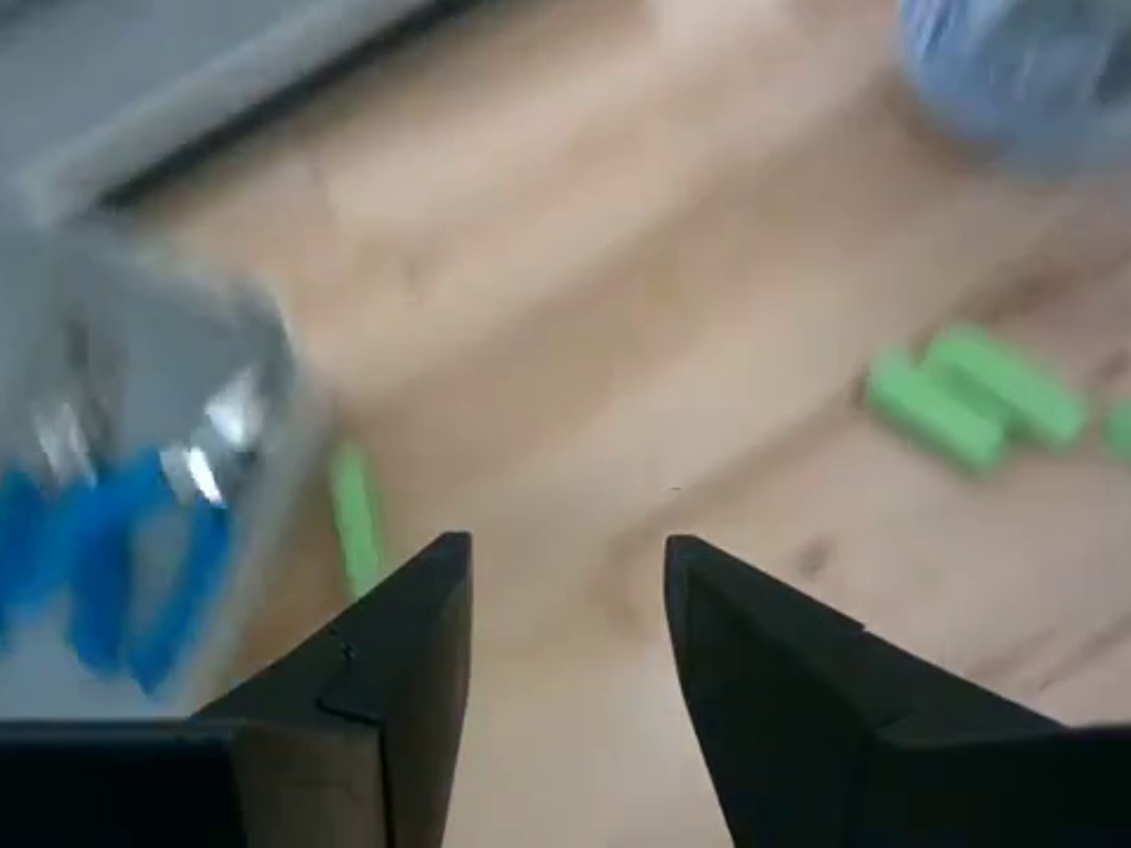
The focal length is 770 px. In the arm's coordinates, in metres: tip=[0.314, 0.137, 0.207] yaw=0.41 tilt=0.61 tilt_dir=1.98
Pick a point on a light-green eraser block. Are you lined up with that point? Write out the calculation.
Light-green eraser block: at (908, 399)
Spot straight below the gripper: (526, 612)
Offset right in the image ≈ 0.150 m
Offset up in the image ≈ 0.080 m
Image right, in the arm's axes = (cos(yaw), sin(yaw)) = (cos(0.41), sin(0.41)) = (0.917, 0.399)
Image up, in the arm's axes = (-sin(yaw), cos(yaw)) = (-0.399, 0.917)
Move = offset right * image right + offset up * image up = 0.150 * (0.917, 0.399) + 0.080 * (-0.399, 0.917) = (0.106, 0.133) m
Target = tip + move = (0.314, 0.137) + (0.106, 0.133) = (0.420, 0.270) m
Distance to move = sqrt(0.106^2 + 0.133^2) = 0.170 m
Lined up (within 0.02 m)? 0.170 >= 0.02, so no
